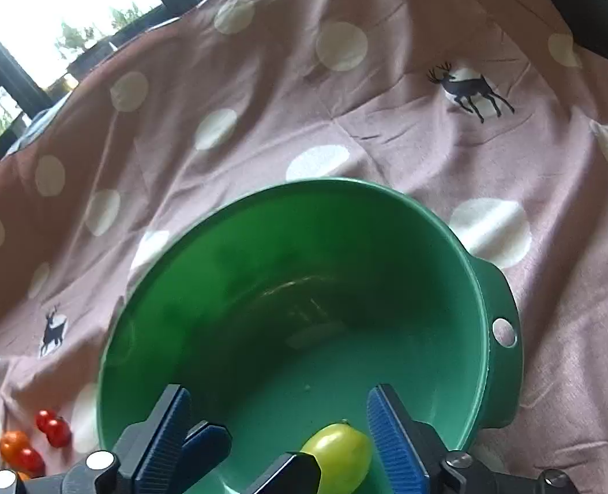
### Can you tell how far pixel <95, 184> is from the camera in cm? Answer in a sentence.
The depth is 46.5 cm.

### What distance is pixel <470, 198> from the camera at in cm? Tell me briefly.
Close to 25.6 cm.

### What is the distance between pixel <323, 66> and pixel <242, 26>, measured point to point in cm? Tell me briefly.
Just about 14.5 cm.

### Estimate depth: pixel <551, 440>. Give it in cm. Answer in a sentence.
It's roughly 13.1 cm from the lens.

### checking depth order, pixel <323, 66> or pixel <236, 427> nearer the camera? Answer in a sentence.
Pixel <236, 427> is nearer.

